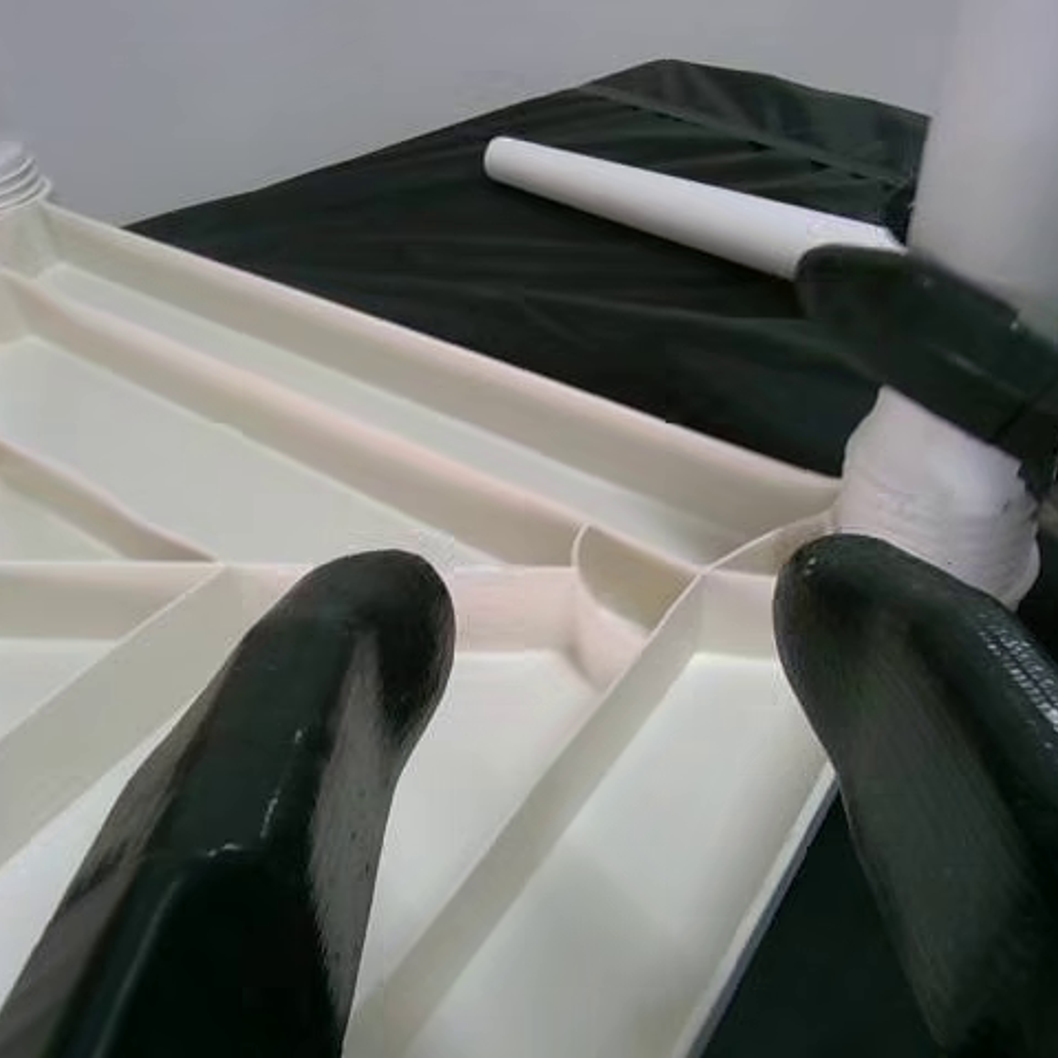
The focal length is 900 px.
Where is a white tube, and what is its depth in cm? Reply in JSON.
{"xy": [757, 232], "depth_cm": 38.5}
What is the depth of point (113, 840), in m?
0.061
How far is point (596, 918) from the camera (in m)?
0.172
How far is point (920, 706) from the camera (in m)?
0.072
